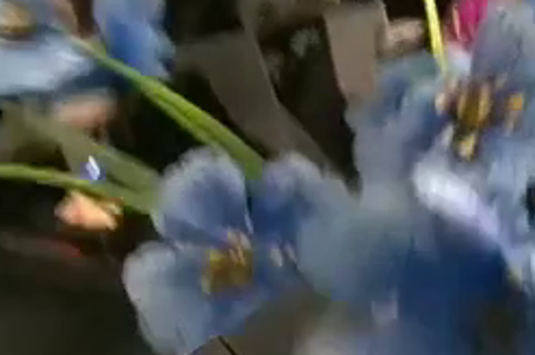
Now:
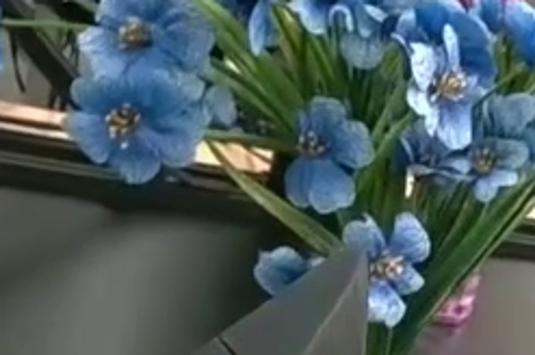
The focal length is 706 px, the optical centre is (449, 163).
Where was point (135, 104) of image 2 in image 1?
out of view
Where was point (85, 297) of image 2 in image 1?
out of view
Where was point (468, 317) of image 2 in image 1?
out of view
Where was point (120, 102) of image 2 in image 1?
out of view
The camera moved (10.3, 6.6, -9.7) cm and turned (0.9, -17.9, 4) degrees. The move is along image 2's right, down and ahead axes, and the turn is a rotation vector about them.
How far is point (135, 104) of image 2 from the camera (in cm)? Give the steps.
In image 1: out of view, so can't triangulate
Depth by eye ≈ 21.2 cm
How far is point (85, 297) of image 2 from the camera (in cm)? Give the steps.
In image 1: out of view, so can't triangulate
Depth by eye ≈ 50.2 cm
